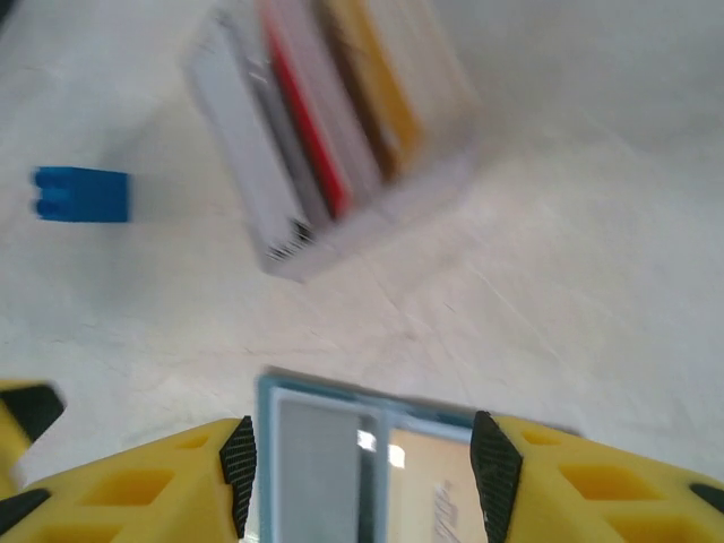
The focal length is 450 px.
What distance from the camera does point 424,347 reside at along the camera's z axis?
203 millimetres

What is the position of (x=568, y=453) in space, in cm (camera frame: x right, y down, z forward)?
(3.4, 2.9, 7.1)

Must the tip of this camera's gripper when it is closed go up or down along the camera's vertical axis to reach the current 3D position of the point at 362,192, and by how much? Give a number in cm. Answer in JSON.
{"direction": "up", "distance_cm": 6.1}

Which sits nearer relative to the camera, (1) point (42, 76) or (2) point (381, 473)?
(2) point (381, 473)

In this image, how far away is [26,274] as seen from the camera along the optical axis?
1.141 feet

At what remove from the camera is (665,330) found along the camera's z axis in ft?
0.527

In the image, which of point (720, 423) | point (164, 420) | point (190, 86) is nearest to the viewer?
point (720, 423)

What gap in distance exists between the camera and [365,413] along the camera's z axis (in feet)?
0.717

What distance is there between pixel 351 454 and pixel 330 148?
0.482ft

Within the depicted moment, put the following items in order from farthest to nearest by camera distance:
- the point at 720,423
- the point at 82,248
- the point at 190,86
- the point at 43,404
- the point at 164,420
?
the point at 82,248
the point at 164,420
the point at 190,86
the point at 43,404
the point at 720,423

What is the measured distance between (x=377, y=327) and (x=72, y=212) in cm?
18.7

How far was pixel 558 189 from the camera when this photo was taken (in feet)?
0.565

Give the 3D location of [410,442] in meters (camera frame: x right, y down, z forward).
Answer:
(0.025, 0.078, 0.203)

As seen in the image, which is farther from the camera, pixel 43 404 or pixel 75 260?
pixel 75 260

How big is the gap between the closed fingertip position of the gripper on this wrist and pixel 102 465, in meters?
0.048

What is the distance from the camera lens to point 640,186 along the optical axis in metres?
0.160

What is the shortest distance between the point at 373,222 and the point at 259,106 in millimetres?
62

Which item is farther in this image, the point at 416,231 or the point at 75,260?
the point at 75,260

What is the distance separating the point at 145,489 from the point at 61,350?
0.328m

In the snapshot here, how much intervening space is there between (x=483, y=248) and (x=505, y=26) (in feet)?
0.291

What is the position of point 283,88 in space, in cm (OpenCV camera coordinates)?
(-2.6, -6.6, 15.9)

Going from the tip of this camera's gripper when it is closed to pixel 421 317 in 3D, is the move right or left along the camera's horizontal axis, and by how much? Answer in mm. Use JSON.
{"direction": "right", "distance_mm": 28}

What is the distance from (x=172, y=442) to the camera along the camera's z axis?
0.077 m

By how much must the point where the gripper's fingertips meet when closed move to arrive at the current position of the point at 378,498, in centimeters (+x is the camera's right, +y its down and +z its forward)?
(0.9, 7.2, 11.7)

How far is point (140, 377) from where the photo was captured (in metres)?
0.296

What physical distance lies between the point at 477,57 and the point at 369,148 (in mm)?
79

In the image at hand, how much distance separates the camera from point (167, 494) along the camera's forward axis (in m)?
0.061
